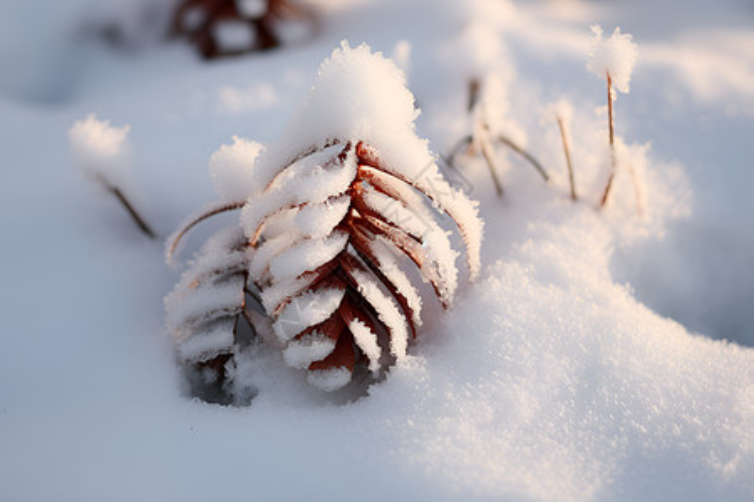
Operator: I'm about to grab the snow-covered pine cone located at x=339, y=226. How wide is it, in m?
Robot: 0.058 m
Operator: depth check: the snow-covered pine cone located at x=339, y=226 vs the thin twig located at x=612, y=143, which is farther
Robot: the thin twig
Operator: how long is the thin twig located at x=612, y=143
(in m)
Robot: 0.035 m
